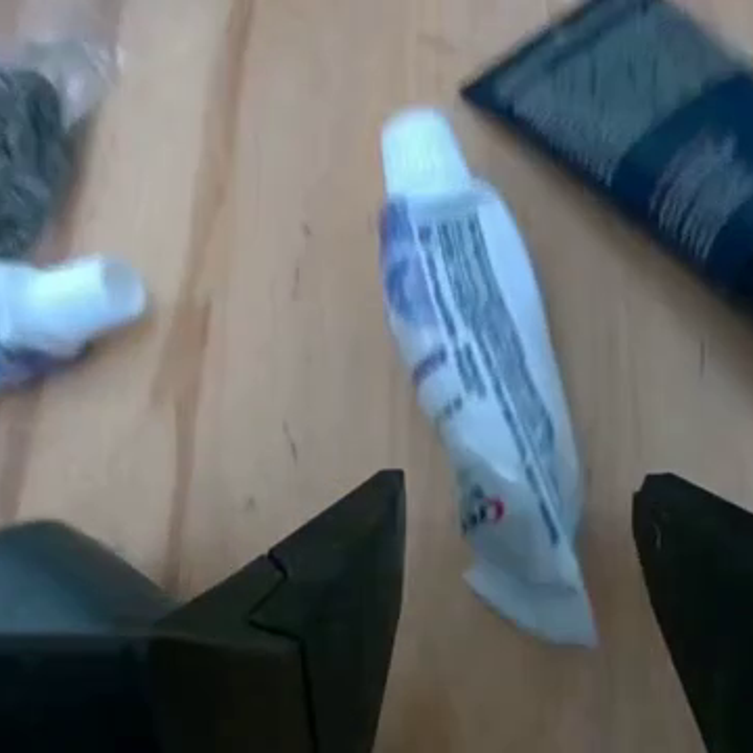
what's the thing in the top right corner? a dark blue tube or packet
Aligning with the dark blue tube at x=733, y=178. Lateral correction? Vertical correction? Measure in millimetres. right by 31 millimetres / up by 49 millimetres
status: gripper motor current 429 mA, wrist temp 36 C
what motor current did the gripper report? 429 mA
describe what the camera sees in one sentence A blurry view of a wooden surface with a squeezed white tube between dark gripper fingers, another white-capped tube at the left, a dark blue item at the upper right and something dark grey at the upper left.
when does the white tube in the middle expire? Can't tell the expiry date from this photo.
